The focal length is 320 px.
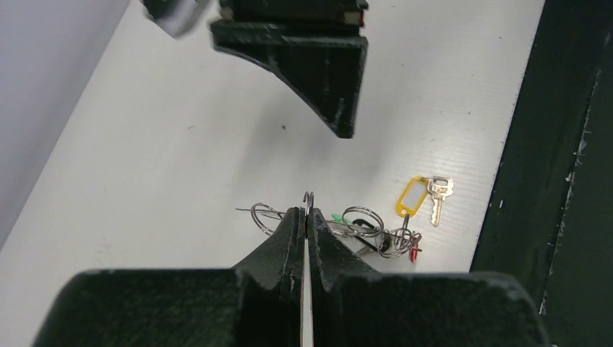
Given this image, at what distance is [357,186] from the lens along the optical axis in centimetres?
37.7

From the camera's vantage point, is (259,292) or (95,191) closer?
(259,292)

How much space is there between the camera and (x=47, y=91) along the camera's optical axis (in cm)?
56.9

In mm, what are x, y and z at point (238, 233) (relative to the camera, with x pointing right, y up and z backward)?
(-98, -78, -421)

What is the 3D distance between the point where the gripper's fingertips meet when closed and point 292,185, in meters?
0.261

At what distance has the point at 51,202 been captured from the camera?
0.591m

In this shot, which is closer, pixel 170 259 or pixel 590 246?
pixel 590 246

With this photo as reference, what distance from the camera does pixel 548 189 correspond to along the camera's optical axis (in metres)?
0.306

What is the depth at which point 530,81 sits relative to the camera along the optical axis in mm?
335

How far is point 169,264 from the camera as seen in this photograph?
0.450 m

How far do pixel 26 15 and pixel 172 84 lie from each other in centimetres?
25.6

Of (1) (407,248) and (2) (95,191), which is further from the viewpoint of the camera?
(2) (95,191)

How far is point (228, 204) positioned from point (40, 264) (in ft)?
1.340

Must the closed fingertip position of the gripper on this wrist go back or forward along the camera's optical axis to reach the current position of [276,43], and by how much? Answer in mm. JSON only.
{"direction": "forward", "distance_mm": 55}

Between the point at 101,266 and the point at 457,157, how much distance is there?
0.549 m

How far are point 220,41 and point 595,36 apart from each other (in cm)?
37.4

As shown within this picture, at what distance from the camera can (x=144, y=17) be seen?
0.609 m

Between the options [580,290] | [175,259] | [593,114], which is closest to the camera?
[580,290]

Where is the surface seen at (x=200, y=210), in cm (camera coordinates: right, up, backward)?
(-16.0, -5.0, -45.5)

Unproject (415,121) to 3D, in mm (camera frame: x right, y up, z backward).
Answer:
(124, 65, -371)

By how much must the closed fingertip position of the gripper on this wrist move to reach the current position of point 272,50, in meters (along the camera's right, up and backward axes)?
(-0.024, 0.101, -0.058)

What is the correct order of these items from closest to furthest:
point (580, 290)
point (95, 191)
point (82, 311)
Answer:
point (82, 311), point (580, 290), point (95, 191)

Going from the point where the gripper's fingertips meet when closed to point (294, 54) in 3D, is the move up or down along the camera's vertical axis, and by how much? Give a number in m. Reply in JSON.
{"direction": "up", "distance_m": 0.099}

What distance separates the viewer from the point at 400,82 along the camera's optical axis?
39.0cm

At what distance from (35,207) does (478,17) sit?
0.815m

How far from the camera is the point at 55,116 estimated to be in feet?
1.950

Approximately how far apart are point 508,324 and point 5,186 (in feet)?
2.647
